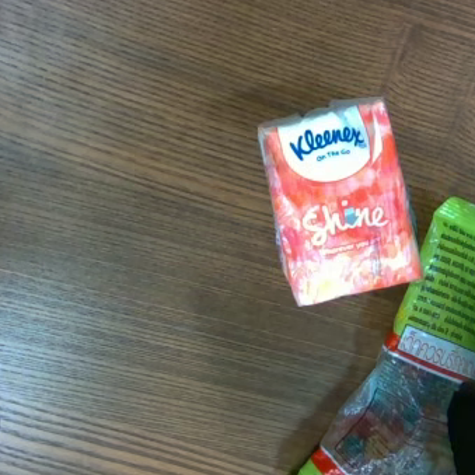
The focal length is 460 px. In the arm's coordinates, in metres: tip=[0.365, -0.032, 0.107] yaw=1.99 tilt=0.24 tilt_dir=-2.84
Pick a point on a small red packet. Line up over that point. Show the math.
Small red packet: pixel (346, 244)
Where the gripper would land: (216, 261)
Gap right in the image ≈ 0.051 m
Gap up in the image ≈ 0.016 m
Image right, in the arm's axes = (cos(yaw), sin(yaw)) = (cos(1.99), sin(1.99)) = (-0.407, 0.913)
Image up, in the arm's axes = (-sin(yaw), cos(yaw)) = (-0.913, -0.407)
Move = gap right × image right + gap up × image up = 0.051 × (-0.407, 0.913) + 0.016 × (-0.913, -0.407) = (-0.035, 0.040) m
New position = tip + move = (0.365, -0.032) + (-0.035, 0.040) = (0.330, 0.008) m
Distance to move = √((-0.035)² + 0.040²) = 0.053 m
Lined up before the move (within 0.02 m)? 0.053 ≥ 0.02, so no
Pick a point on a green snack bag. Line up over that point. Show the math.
Green snack bag: pixel (381, 456)
Where the gripper would land: (216, 261)
Gap right in the image ≈ 0.079 m
Gap up in the image ≈ -0.089 m
Image right, in the arm's axes = (cos(yaw), sin(yaw)) = (cos(1.99), sin(1.99)) = (-0.407, 0.913)
Image up, in the arm's axes = (-sin(yaw), cos(yaw)) = (-0.913, -0.407)
Move = gap right × image right + gap up × image up = 0.079 × (-0.407, 0.913) + (-0.089) × (-0.913, -0.407) = (0.049, 0.108) m
New position = tip + move = (0.365, -0.032) + (0.049, 0.108) = (0.414, 0.076) m
Distance to move = √(0.049² + 0.108²) = 0.119 m
Lined up before the move (within 0.02 m)? 0.119 ≥ 0.02, so no
